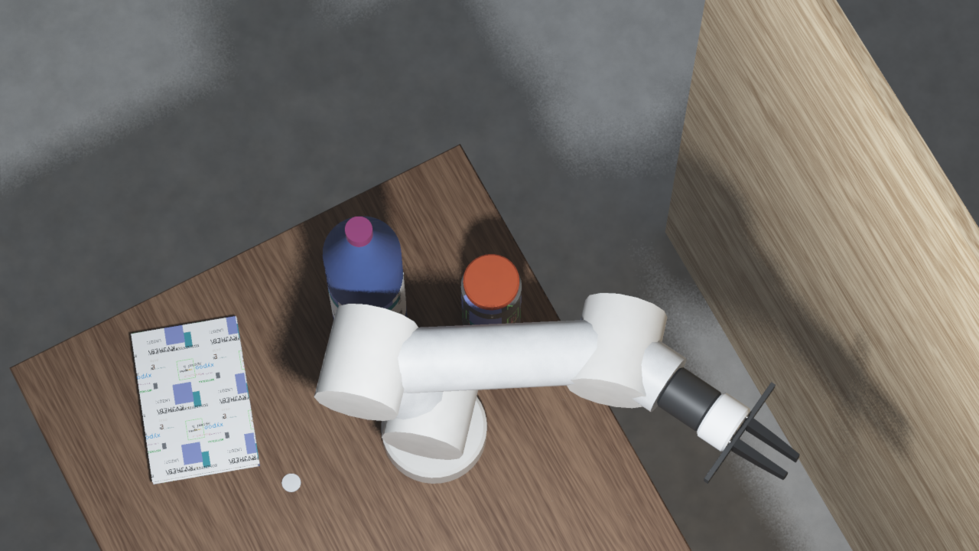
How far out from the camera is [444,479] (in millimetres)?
3262

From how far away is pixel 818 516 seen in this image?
4088 millimetres

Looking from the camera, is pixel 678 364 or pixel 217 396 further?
pixel 217 396

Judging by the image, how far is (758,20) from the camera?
3263mm

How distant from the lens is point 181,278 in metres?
4.207

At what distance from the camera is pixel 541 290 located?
3355 millimetres

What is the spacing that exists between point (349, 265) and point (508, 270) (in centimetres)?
21.0

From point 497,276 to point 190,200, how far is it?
1.151 meters

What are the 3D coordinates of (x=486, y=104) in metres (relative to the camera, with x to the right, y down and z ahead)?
(-0.005, -0.263, 4.297)

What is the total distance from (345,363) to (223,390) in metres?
0.314

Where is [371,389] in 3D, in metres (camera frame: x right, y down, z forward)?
(-0.128, 0.124, 3.026)

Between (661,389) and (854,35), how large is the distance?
0.443m

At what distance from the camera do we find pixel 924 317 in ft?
10.514

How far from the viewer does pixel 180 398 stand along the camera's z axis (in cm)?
330.1

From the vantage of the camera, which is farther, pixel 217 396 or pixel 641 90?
pixel 641 90

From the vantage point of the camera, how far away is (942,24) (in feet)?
14.238

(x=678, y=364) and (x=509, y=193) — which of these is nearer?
(x=678, y=364)
